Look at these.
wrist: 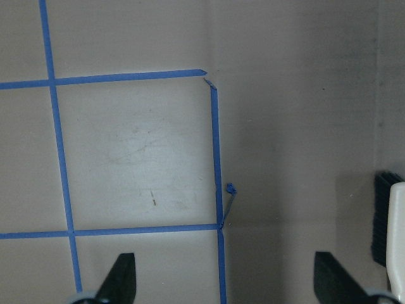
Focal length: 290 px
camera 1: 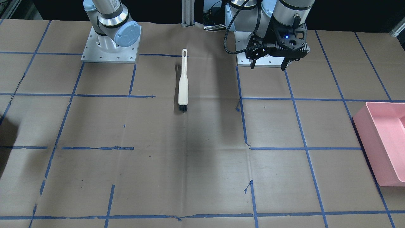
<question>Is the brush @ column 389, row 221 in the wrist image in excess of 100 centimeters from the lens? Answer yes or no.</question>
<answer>no</answer>
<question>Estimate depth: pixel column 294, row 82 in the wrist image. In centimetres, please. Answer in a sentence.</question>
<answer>Its depth is about 43 centimeters.</answer>
